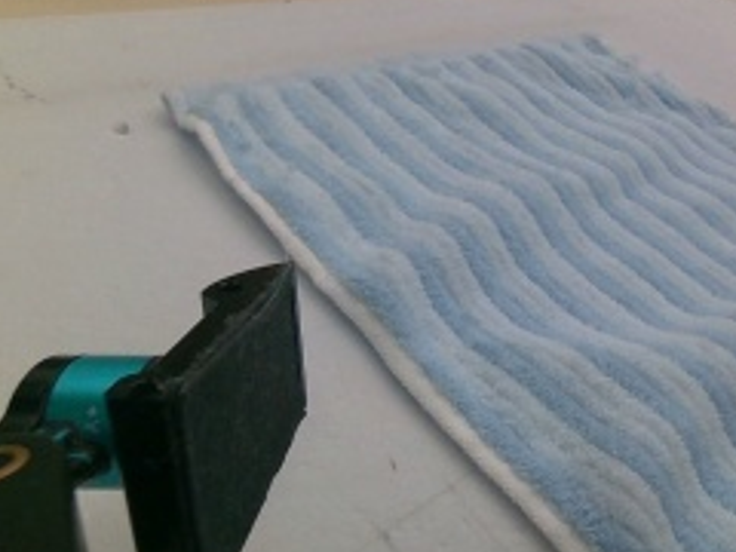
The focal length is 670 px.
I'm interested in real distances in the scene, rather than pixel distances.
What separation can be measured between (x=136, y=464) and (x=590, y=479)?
11.9 centimetres

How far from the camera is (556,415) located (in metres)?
0.170

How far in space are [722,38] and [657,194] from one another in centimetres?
27.0

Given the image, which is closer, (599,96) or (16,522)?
(16,522)

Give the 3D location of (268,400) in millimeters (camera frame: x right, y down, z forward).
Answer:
(-13, 16, 91)

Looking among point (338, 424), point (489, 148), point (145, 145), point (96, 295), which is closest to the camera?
point (338, 424)

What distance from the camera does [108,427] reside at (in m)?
0.077

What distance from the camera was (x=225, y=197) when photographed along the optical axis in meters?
0.225

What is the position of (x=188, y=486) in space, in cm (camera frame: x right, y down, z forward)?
(-1.8, 2.1, 7.0)

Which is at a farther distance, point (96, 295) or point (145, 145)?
point (145, 145)

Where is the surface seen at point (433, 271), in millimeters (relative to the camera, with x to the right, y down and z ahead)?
(21, -1, 210)

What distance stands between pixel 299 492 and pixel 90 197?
0.118 meters

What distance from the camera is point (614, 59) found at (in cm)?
38.3

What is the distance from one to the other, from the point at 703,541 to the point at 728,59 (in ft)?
1.273

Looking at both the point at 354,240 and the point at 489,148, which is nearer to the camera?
the point at 354,240

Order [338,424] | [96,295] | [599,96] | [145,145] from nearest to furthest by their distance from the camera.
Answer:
1. [338,424]
2. [96,295]
3. [145,145]
4. [599,96]

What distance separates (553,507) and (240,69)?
8.82 inches

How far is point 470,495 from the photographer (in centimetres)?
15.2

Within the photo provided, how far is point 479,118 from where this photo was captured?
0.298m

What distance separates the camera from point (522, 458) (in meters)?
0.159

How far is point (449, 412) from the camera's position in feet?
0.554

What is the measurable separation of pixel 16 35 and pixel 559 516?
0.272m

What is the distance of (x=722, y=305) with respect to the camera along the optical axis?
21.8 centimetres
